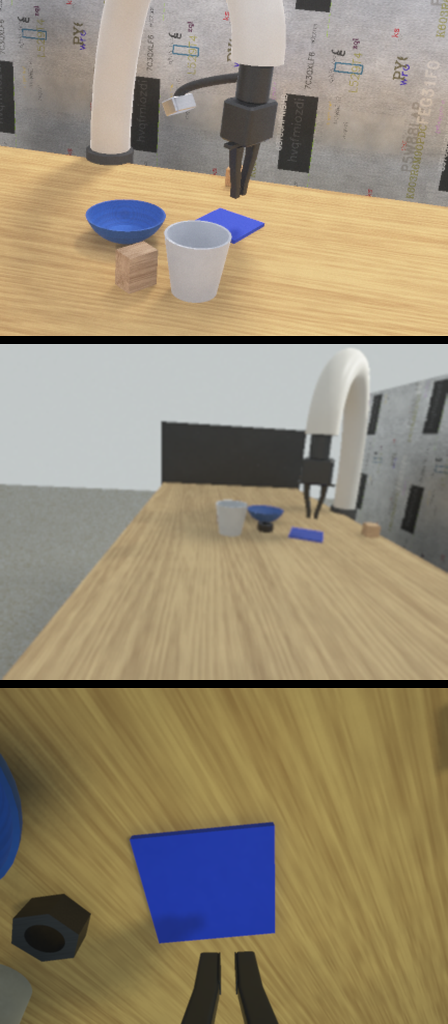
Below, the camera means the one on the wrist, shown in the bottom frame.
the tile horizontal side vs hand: left
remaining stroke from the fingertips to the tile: 47 mm
